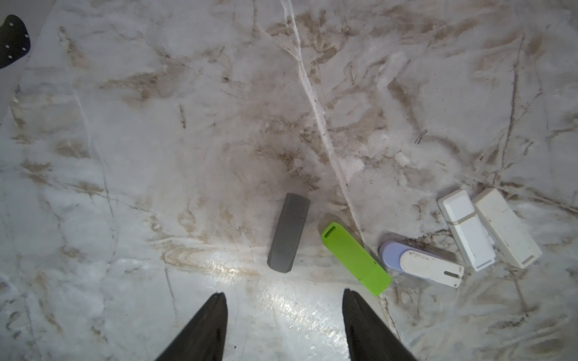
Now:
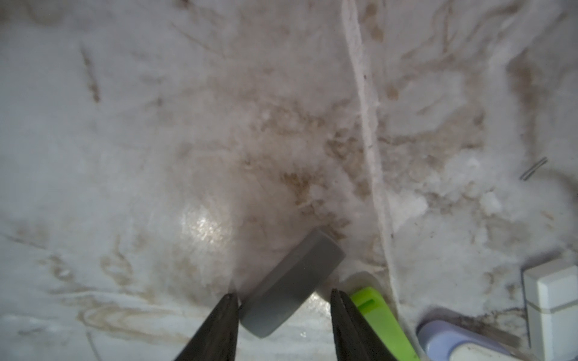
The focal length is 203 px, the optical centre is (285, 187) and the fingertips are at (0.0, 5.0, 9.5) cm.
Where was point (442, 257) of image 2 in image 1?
[381, 196]
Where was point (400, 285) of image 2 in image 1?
[359, 217]
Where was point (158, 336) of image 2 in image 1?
[209, 268]
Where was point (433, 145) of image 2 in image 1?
[358, 130]
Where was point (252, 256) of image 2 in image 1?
[264, 205]
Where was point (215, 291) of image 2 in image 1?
[243, 231]
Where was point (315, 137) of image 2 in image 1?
[294, 133]
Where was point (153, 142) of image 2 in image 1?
[210, 144]
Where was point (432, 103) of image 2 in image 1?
[353, 108]
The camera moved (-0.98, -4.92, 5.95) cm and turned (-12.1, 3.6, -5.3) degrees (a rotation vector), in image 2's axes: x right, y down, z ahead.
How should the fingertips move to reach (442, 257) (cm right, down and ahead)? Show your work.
Same point in image 1: (381, 196)
Lens distortion: small
With the camera's turn undone = (381, 196) rotated by (12.1, -3.6, 5.3) degrees = (367, 161)
Disparity in y = 161 - 257 = -96 px
Pixels from centre = 161 - 187 = -26 px
Depth = (focal length * move down - pixels from centre * move ahead) / disparity = (203 * (-4.92) - (-26) * 5.95) / (-96) = (-998.76 - (-154.7)) / (-96) = -844.06 / (-96) = 8.8 cm
Right of the camera ~ 6.8 cm
Down from the camera ~ 2.8 cm
Offset = (right, down, depth) - fingertips = (6.8, 2.8, 8.8) - (0.0, 5.0, 9.5) = (6.8, -2.2, -0.7) cm
Is that point where the fingertips would close? no
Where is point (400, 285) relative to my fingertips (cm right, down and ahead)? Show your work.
Same point in image 1: (359, 217)
Lens distortion: small
With the camera's turn undone = (359, 217) rotated by (12.1, -3.6, 5.3) degrees = (343, 180)
Disparity in y = 180 - 285 = -105 px
Pixels from centre = 180 - 187 = -7 px
Depth = (focal length * move down - pixels from centre * move ahead) / disparity = (203 * (-4.92) - (-7) * 5.95) / (-105) = (-998.76 - (-41.65)) / (-105) = -957.11 / (-105) = 9.1 cm
Right of the camera ~ 5.1 cm
Down from the camera ~ 4.1 cm
Offset = (right, down, depth) - fingertips = (5.1, 4.1, 9.1) - (0.0, 5.0, 9.5) = (5.1, -0.9, -0.4) cm
Is that point where the fingertips would close? no
